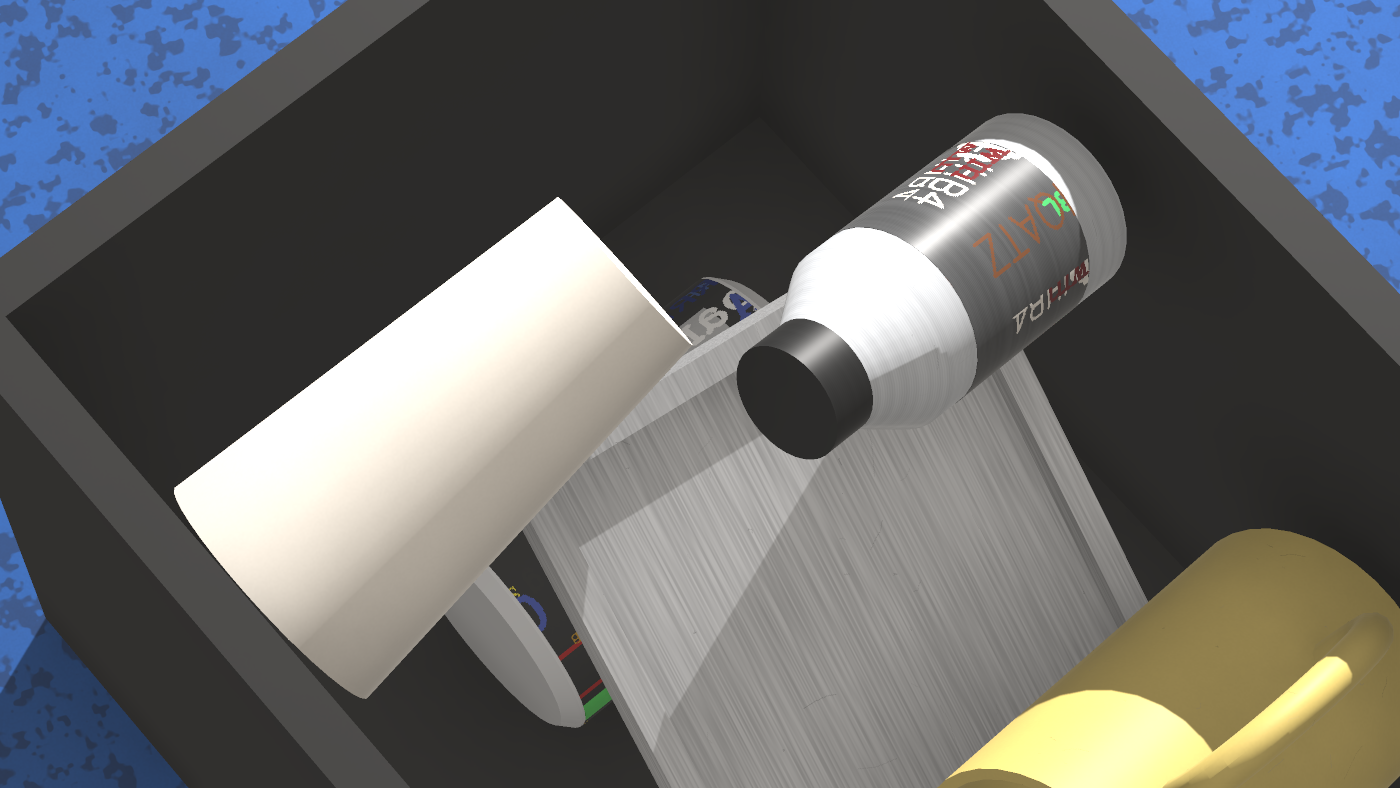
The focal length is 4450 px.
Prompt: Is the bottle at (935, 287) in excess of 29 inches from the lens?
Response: yes

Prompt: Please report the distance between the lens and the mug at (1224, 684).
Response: about 41.7 inches

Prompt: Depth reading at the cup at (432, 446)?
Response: about 39.3 inches

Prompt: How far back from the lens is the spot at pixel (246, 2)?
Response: about 50.7 inches

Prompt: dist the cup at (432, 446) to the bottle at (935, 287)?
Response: about 4.8 inches

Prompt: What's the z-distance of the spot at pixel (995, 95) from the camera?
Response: about 43.8 inches

